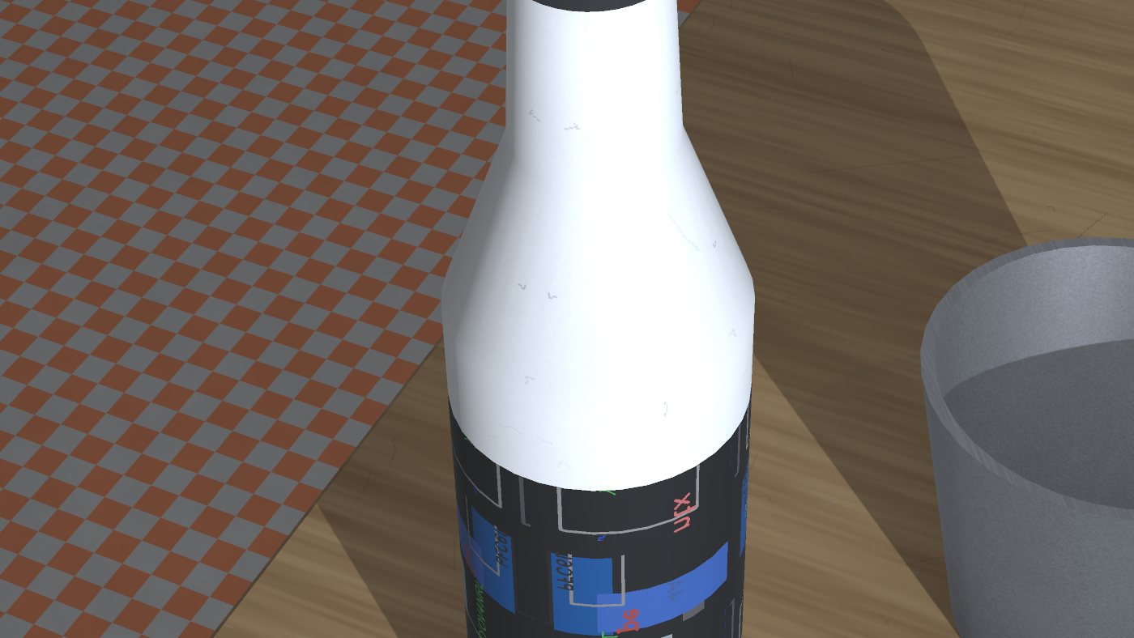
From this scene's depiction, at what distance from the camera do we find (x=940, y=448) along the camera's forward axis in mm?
518

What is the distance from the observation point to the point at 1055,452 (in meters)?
0.58

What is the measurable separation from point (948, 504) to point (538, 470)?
123mm

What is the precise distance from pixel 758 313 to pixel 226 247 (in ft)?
4.83

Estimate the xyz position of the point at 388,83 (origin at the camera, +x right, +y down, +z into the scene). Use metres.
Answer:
(-0.169, -0.223, 2.249)

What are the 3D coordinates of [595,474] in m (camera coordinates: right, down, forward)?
(0.005, 0.029, 0.444)

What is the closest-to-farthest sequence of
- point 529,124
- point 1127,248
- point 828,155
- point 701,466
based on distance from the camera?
point 529,124 < point 701,466 < point 1127,248 < point 828,155

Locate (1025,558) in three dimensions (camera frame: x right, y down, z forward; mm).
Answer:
(99, 52, 511)

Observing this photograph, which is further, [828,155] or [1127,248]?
[828,155]

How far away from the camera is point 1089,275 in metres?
0.55

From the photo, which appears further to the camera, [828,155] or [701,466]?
[828,155]

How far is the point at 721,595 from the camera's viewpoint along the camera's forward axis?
485 millimetres

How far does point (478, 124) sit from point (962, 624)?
166.9 centimetres

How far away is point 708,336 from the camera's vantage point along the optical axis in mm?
435

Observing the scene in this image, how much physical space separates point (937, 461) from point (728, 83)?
0.23 metres

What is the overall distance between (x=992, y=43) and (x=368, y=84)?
1.55 metres

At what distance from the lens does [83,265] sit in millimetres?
2065

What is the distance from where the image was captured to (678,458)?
1.465ft

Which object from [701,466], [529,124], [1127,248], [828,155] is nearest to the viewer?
[529,124]

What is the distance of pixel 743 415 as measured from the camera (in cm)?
46.0

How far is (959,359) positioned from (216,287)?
5.073 ft

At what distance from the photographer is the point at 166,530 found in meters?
1.83

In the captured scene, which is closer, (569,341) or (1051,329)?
(569,341)
